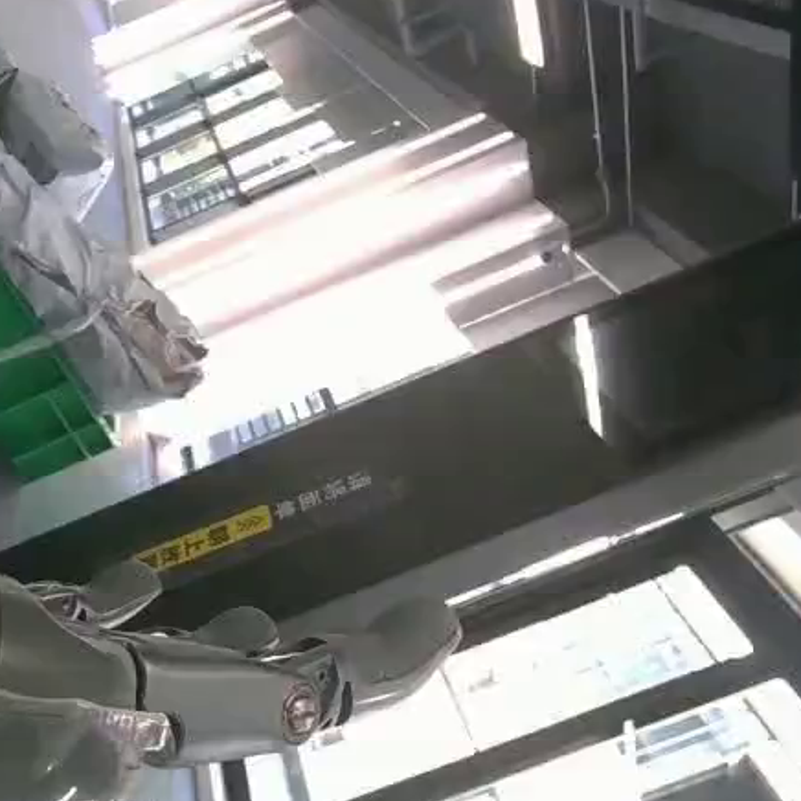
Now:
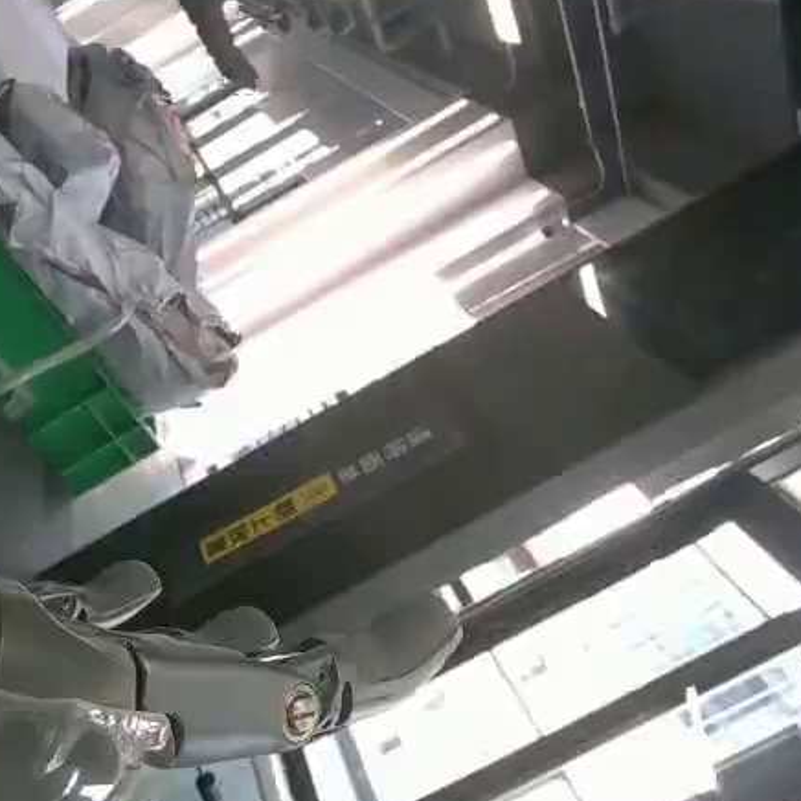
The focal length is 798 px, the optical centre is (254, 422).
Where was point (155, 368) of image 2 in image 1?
[115, 372]
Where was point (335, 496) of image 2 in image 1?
[269, 529]
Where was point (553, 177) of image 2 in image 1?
[559, 202]
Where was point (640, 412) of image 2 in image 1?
[574, 489]
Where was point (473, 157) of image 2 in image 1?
[483, 172]
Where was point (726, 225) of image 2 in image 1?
[689, 309]
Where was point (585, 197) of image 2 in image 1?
[588, 227]
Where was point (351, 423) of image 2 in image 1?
[302, 455]
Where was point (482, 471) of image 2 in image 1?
[414, 525]
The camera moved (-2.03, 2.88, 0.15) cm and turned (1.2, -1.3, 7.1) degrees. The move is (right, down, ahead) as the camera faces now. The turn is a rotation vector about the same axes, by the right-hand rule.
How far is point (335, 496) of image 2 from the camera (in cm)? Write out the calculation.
Same point in image 1: (269, 529)
Lens distortion: small
Corrected for the turn = (269, 529) rotated by (-1.2, 1.3, -7.1) degrees = (301, 542)
Shift in y = 542 - 496 = 46 px
Pixels from centre = 542 - 422 = 120 px
Depth = (focal length * move down - pixels from centre * move ahead) / shift = (798 * 2.88 - 120 * 0.15) / 46 = (2298.24 - 18) / 46 = 2280.24 / 46 = 49.6 cm
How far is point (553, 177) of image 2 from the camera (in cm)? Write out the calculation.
Same point in image 1: (559, 202)
Lens distortion: small
Corrected for the turn = (559, 202) rotated by (-1.2, 1.3, -7.1) degrees = (549, 181)
Shift in x = 549 - 553 = -4 px, too small to triangulate
Depth by eye: about 464.5 cm
